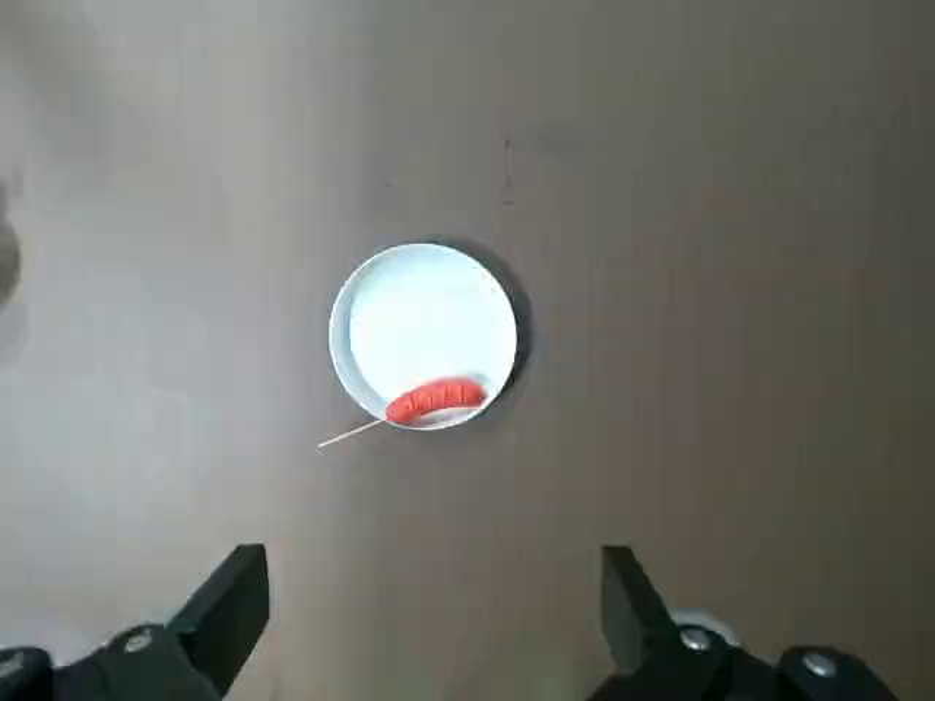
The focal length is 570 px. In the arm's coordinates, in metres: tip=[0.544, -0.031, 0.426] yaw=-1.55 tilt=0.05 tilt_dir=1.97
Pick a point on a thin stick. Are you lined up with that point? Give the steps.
Thin stick: at (374, 422)
Going straight down, the gripper lands at: (483, 351)
Gap right in the image ≈ -0.114 m
Gap up in the image ≈ -0.076 m
Image right, in the arm's axes = (cos(yaw), sin(yaw)) = (cos(-1.55), sin(-1.55)) = (0.021, -1.000)
Image up, in the arm's axes = (-sin(yaw), cos(yaw)) = (1.000, 0.021)
Move = gap right × image right + gap up × image up = -0.114 × (0.021, -1.000) + (-0.076) × (1.000, 0.021) = (-0.078, 0.112) m
New position = tip + move = (0.544, -0.031) + (-0.078, 0.112) = (0.466, 0.081) m
Distance to move = √((-0.078)² + 0.112²) = 0.136 m
Lined up (within 0.02 m)? 0.136 ≥ 0.02, so no
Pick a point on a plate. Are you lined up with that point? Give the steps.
Plate: at (420, 314)
Going straight down, the gripper lands at: (483, 351)
Gap right in the image ≈ -0.063 m
Gap up in the image ≈ 0.036 m
Image right, in the arm's axes = (cos(yaw), sin(yaw)) = (cos(-1.55), sin(-1.55)) = (0.021, -1.000)
Image up, in the arm's axes = (-sin(yaw), cos(yaw)) = (1.000, 0.021)
Move = gap right × image right + gap up × image up = -0.063 × (0.021, -1.000) + 0.036 × (1.000, 0.021) = (0.035, 0.064) m
New position = tip + move = (0.544, -0.031) + (0.035, 0.064) = (0.579, 0.033) m
Distance to move = √(0.035² + 0.064²) = 0.073 m
Lined up (within 0.02 m)? 0.073 ≥ 0.02, so no
